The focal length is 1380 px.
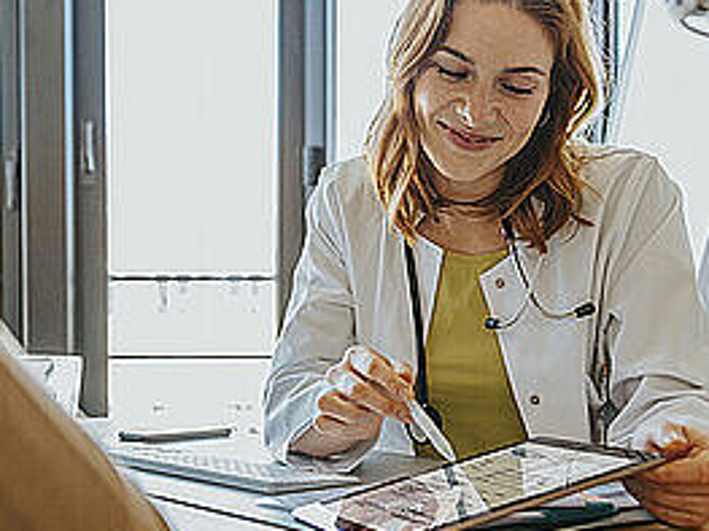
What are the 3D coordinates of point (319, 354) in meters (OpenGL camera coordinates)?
(-0.04, -0.10, -1.64)

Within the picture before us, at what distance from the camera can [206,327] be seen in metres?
3.64

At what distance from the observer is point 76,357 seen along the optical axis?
3.55 m

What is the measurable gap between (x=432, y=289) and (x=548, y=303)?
14 centimetres

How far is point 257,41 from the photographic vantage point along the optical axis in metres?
3.58

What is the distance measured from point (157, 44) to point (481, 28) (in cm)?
203

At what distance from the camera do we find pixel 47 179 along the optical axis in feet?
11.5

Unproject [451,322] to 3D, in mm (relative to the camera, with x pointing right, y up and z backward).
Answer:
(111, -65, -1630)

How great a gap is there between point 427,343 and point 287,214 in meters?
1.98

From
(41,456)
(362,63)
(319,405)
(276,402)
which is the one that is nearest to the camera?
(41,456)

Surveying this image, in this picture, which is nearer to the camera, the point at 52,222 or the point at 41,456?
the point at 41,456

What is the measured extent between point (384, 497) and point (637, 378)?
491 mm

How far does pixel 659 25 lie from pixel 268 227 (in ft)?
4.33

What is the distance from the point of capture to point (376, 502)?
3.53 feet

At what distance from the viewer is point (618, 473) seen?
101 cm

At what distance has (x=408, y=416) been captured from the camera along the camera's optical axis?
1.29m

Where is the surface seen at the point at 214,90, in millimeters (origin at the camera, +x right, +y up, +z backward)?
(-365, 458, -3582)

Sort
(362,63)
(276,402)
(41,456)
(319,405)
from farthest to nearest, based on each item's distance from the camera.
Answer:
(362,63)
(276,402)
(319,405)
(41,456)

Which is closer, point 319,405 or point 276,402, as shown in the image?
point 319,405

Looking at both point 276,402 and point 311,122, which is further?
point 311,122

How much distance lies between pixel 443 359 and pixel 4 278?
7.20ft

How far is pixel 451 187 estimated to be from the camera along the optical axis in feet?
5.63

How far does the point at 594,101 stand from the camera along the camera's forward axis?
173 cm
